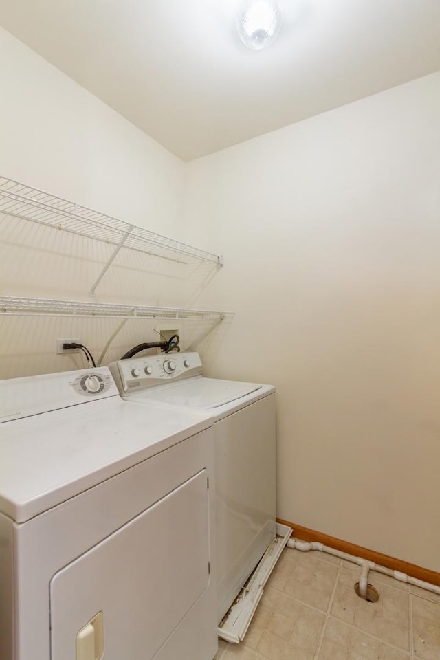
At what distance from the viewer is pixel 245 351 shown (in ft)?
6.81

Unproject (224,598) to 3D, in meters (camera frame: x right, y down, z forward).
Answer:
(0.02, 1.18, 1.32)

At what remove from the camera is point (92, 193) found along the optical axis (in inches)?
66.4

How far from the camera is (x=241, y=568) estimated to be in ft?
4.80

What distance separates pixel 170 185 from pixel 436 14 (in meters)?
1.64

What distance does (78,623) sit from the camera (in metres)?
0.68

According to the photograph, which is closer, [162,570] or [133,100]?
[162,570]

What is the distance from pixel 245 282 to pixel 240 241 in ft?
0.96

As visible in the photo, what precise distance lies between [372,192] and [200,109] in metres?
1.14

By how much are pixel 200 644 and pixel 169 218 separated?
2299mm

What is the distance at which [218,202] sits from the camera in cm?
221

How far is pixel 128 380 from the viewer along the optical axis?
5.18 feet

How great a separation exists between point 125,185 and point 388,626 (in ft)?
8.65

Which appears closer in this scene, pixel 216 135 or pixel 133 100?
pixel 133 100

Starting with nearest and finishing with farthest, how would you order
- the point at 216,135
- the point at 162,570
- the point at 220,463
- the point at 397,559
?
the point at 162,570 → the point at 220,463 → the point at 397,559 → the point at 216,135

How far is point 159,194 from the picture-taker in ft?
7.05

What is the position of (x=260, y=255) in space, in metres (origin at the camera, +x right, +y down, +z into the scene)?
(0.27, -0.50, 2.02)

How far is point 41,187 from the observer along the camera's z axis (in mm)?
1458

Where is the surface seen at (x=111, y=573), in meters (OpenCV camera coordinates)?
(-0.27, 0.62, 0.76)

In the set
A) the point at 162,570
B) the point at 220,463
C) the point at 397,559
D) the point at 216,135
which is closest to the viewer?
the point at 162,570

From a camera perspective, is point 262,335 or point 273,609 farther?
point 262,335

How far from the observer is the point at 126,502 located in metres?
0.81

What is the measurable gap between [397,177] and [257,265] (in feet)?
2.94
